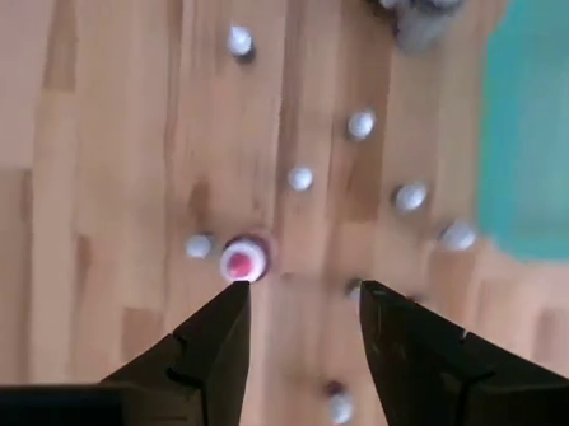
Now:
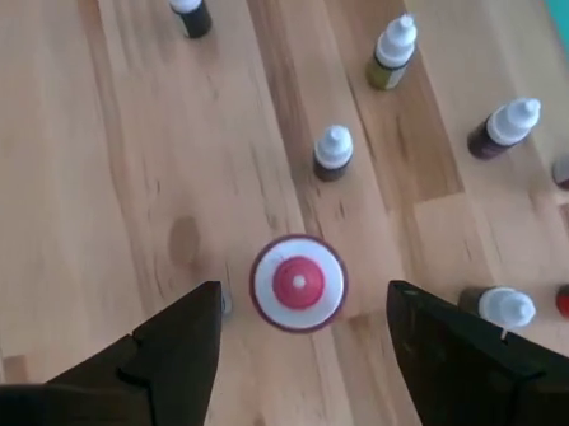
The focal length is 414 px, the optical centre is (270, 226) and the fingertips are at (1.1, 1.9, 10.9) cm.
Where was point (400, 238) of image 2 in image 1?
[328, 238]
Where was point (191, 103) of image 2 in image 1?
[226, 110]
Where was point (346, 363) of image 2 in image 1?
[275, 300]
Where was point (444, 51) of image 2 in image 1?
[401, 128]
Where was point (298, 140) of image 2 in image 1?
[287, 156]
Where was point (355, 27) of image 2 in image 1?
[350, 96]
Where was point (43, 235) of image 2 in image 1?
[114, 166]
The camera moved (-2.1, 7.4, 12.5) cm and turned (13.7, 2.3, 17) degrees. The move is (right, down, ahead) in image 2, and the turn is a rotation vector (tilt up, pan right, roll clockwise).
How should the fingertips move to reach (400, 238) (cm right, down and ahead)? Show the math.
Same point in image 1: (328, 238)
Lens distortion: small
With the camera's turn undone = (328, 238) rotated by (-13.7, -2.3, -17) degrees = (329, 322)
Disparity in y = 322 - 238 = 84 px
Pixels from centre = 322 - 226 = 96 px
Depth = (focal length * move down - pixels from centre * move ahead) / disparity = (414 * 7.4 - 96 * 12.5) / 84 = (3063.6 - 1200) / 84 = 1863.6 / 84 = 22.2 cm
Right of the camera = (x - centre x) * depth / focal length = (400 - 270) * 22.2 / 414 = 7.0 cm
Down from the camera = (y - centre y) * depth / focal length = (238 - 226) * 22.2 / 414 = 0.6 cm
Offset = (right, down, depth) - fingertips = (7.0, 0.6, 22.2) - (1.1, 1.9, 10.9) = (5.9, -1.3, 11.3) cm
Between the fingers? no
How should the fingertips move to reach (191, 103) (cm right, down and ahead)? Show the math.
Same point in image 1: (226, 110)
Lens distortion: small
With the camera's turn undone = (226, 110) rotated by (-13.7, -2.3, -17) degrees = (194, 230)
Disparity in y = 230 - 103 = 127 px
Pixels from centre = 230 - 226 = 4 px
Depth = (focal length * move down - pixels from centre * move ahead) / disparity = (414 * 7.4 - 4 * 12.5) / 127 = (3063.6 - 50) / 127 = 3013.6 / 127 = 23.7 cm
Right of the camera = (x - centre x) * depth / focal length = (191 - 270) * 23.7 / 414 = -4.5 cm
Down from the camera = (y - centre y) * depth / focal length = (103 - 226) * 23.7 / 414 = -7.0 cm
Offset = (right, down, depth) - fingertips = (-4.5, -7.0, 23.7) - (1.1, 1.9, 10.9) = (-5.6, -8.9, 12.8) cm
Between the fingers? no
